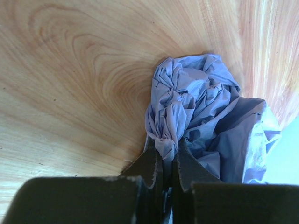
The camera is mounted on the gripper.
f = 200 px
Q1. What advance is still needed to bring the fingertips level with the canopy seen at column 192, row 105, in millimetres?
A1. around 10 millimetres

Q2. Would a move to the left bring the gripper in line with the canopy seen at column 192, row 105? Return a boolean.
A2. false

